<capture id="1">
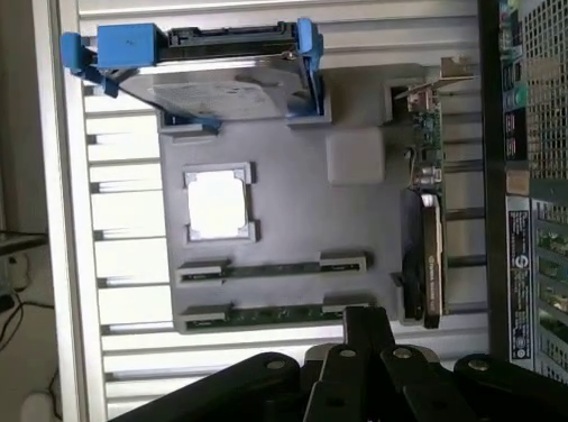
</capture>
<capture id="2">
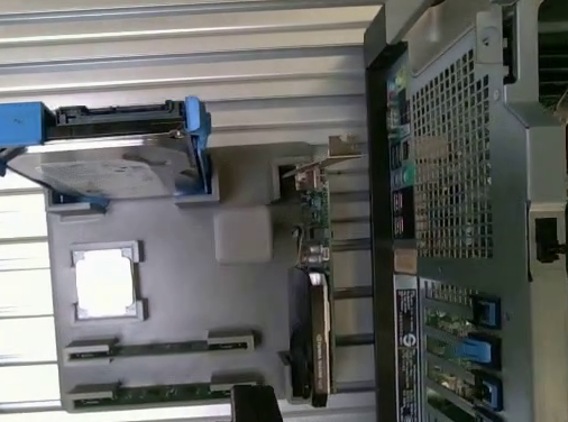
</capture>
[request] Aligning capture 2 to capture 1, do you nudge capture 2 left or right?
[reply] right
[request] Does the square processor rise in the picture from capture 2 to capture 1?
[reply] yes
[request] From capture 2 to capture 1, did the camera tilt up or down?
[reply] down
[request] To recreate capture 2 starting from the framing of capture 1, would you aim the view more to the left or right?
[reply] right
